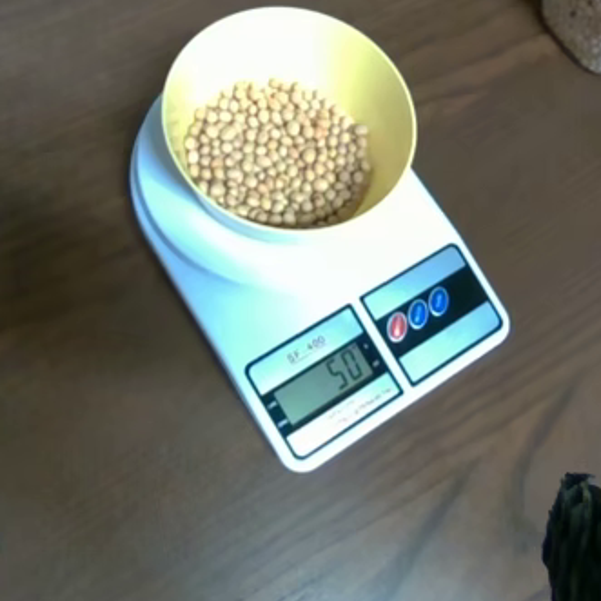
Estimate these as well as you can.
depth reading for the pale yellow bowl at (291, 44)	303 millimetres
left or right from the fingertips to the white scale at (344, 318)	right
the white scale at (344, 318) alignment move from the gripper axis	37 millimetres to the right / 71 millimetres down
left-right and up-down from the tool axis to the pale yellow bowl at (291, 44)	9 millimetres to the right / 60 millimetres up
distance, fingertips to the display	214 millimetres
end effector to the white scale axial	207 millimetres
